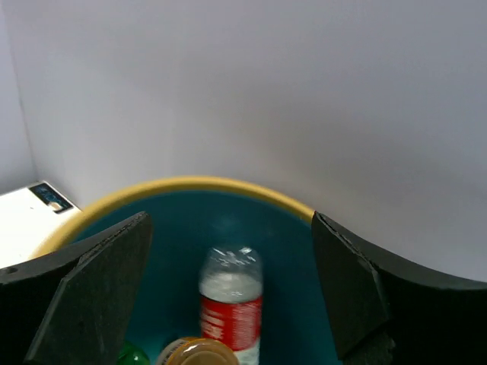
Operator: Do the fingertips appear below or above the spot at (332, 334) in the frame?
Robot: Above
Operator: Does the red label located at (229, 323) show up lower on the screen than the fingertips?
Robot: Yes
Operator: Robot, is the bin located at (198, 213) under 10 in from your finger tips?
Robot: Yes
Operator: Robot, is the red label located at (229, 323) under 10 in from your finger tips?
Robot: Yes
